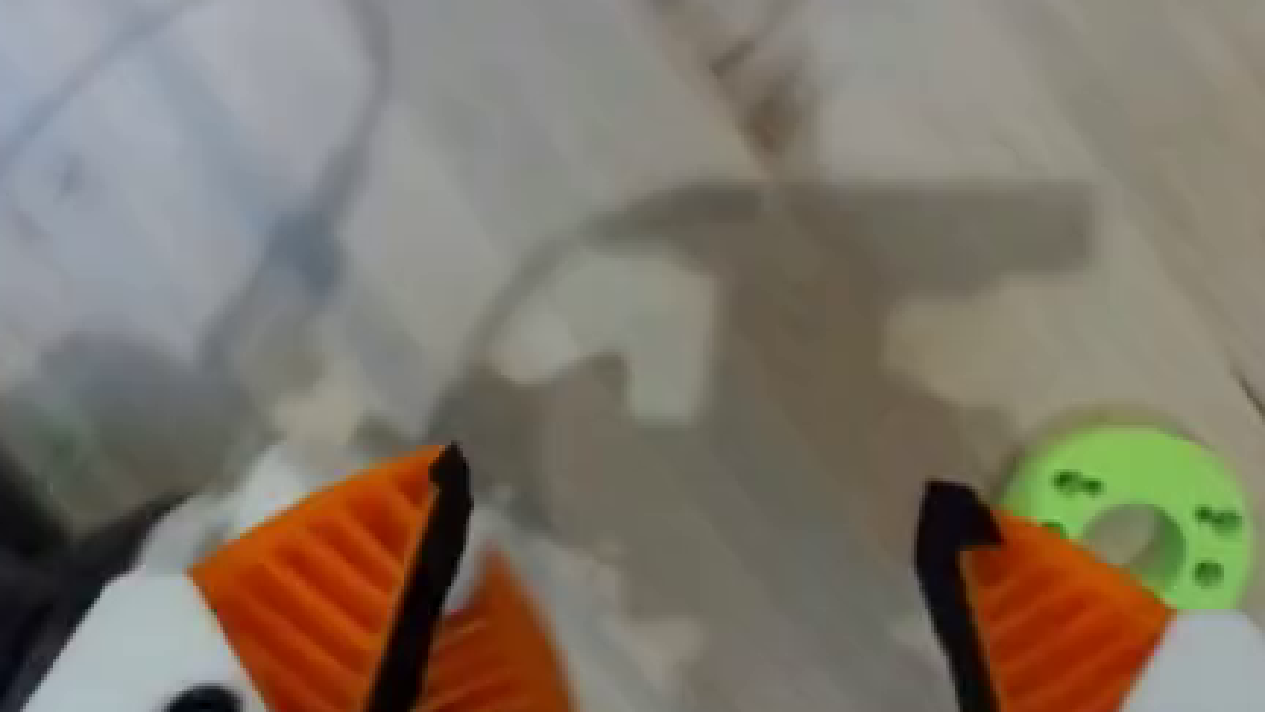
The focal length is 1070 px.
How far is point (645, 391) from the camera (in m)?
0.389
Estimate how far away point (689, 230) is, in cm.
37.8
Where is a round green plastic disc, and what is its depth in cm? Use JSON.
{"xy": [1108, 470], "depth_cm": 36.8}
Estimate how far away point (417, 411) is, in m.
0.394
